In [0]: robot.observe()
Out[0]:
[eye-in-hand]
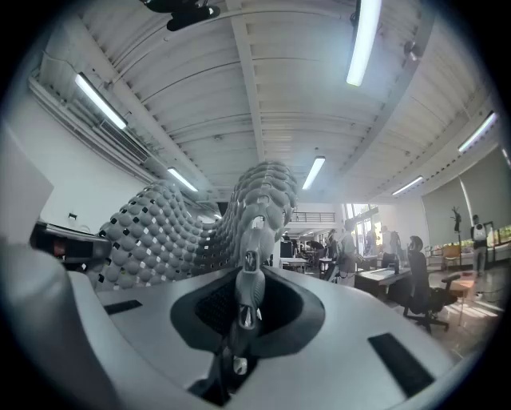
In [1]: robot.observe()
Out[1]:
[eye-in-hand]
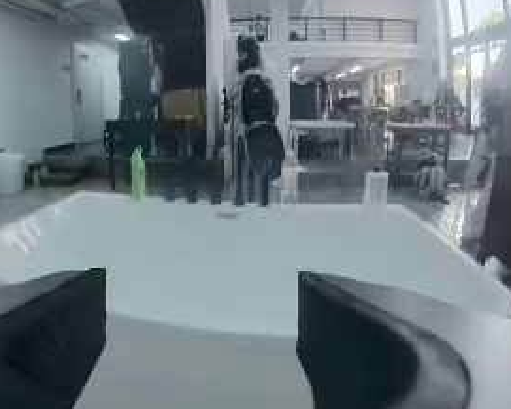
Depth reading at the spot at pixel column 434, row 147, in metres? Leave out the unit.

3.55

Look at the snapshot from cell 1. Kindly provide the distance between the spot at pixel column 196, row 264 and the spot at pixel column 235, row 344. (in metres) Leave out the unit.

0.29

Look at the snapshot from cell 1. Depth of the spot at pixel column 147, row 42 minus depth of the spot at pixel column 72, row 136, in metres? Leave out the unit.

-1.13

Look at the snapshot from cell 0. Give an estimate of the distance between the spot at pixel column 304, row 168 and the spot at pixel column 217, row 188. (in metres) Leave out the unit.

2.87

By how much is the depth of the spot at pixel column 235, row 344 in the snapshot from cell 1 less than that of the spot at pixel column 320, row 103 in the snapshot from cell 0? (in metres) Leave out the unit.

0.63

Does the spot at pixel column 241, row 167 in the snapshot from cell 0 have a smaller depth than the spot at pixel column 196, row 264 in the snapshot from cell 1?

no

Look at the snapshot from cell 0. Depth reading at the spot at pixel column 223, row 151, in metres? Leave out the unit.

2.50

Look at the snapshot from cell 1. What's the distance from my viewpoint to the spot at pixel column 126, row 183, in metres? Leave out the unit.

3.44

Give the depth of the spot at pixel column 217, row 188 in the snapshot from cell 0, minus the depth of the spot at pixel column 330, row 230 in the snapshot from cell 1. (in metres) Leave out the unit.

3.04

